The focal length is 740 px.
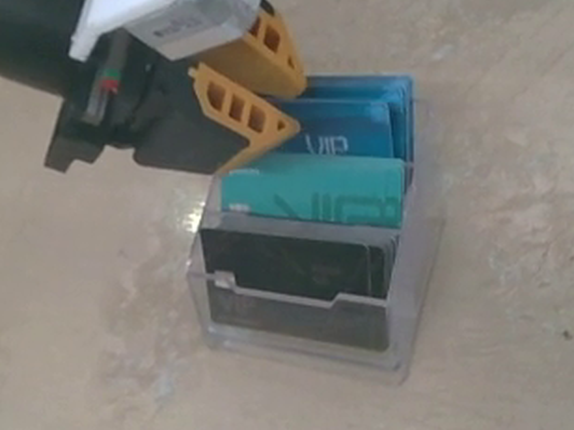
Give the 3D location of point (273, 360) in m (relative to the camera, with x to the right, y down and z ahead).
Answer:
(-0.008, 0.073, 0.370)

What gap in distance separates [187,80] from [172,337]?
0.167m

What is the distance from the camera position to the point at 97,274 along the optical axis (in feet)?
1.427

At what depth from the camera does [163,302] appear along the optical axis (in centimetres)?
40.9

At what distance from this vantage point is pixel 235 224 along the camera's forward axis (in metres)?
0.358

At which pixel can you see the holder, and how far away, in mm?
(314, 313), 340 mm

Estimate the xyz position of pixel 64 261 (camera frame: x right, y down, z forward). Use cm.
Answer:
(-14.0, 2.9, 44.9)

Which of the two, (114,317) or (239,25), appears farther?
(114,317)

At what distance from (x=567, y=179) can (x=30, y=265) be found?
0.314 metres

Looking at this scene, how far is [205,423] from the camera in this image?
1.178ft

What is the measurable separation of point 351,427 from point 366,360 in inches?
1.24

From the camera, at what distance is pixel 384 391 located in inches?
13.57

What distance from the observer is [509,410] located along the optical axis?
326 millimetres

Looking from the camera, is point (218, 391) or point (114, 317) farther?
point (114, 317)

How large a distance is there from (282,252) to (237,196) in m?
0.044

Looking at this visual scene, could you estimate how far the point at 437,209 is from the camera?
39.3cm

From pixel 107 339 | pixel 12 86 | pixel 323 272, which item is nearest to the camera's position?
pixel 323 272

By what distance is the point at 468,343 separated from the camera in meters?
0.348
